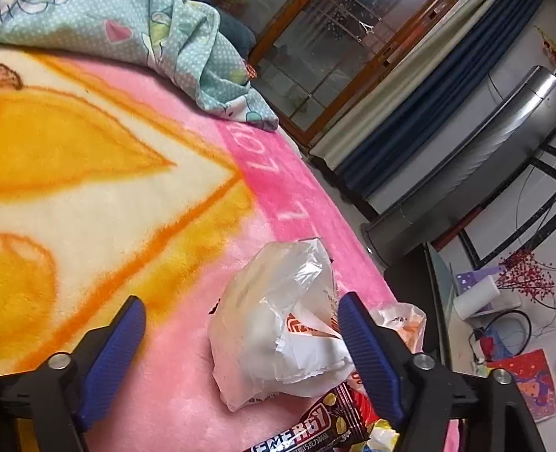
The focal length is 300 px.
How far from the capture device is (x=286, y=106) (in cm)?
235.6

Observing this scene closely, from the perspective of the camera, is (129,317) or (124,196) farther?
(124,196)

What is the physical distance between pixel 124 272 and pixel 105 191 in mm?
54

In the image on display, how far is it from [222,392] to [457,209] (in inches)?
78.37

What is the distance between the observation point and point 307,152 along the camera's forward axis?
2.268 metres

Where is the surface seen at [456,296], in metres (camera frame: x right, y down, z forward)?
(0.805, 0.308, 1.156)

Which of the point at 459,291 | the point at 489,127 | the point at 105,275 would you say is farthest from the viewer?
the point at 489,127

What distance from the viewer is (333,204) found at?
377 mm

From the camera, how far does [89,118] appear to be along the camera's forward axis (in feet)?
0.587

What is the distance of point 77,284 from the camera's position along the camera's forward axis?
0.112 metres

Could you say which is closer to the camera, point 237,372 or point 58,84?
point 237,372

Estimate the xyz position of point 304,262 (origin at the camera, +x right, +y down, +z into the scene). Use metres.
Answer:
(0.009, 0.013, 0.106)

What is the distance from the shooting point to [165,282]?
147mm

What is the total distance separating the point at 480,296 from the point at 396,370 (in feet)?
3.931

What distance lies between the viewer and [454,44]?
1.455 metres

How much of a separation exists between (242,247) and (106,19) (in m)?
0.257

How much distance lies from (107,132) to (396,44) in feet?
7.606

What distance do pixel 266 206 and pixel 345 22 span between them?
7.662 ft

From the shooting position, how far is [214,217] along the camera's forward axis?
0.207 m

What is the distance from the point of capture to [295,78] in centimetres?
223.5

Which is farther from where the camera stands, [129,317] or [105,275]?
[105,275]

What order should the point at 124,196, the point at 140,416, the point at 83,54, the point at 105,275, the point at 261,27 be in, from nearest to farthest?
the point at 140,416 < the point at 105,275 < the point at 124,196 < the point at 83,54 < the point at 261,27

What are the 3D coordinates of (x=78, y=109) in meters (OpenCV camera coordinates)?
(-0.144, -0.088, 0.176)
